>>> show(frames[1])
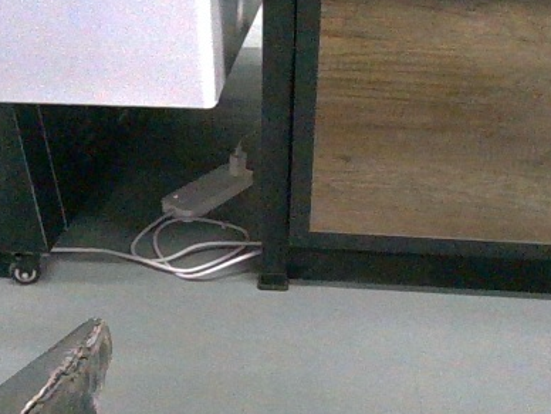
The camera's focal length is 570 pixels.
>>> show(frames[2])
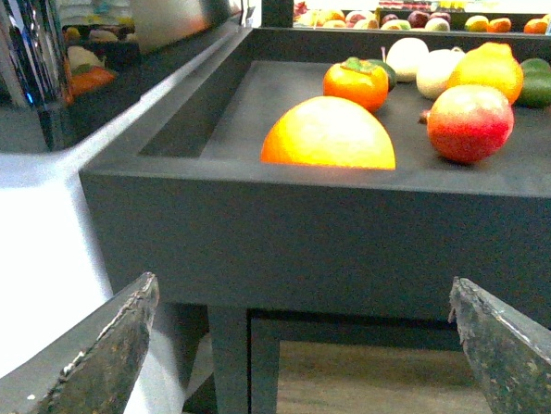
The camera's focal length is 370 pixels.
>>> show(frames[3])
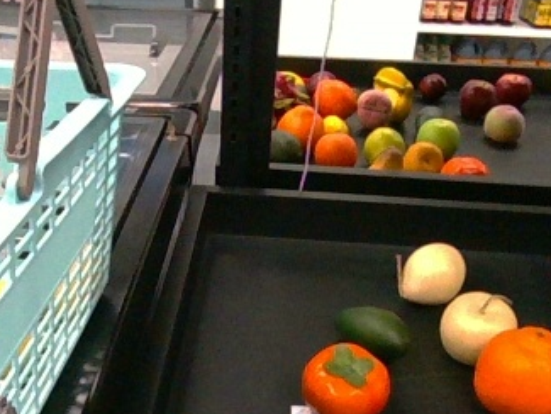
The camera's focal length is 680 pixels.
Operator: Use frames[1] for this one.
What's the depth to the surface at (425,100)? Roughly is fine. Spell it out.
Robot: seventy-five centimetres
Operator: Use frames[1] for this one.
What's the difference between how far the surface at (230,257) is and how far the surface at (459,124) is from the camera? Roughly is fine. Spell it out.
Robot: twenty-two centimetres
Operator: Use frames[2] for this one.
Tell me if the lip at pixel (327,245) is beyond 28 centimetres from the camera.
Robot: nope
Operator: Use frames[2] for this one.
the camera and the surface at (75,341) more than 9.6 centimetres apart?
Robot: nope
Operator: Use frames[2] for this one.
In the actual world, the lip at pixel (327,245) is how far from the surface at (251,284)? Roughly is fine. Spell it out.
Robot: five centimetres
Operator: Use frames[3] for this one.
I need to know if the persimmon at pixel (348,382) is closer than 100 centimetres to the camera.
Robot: yep
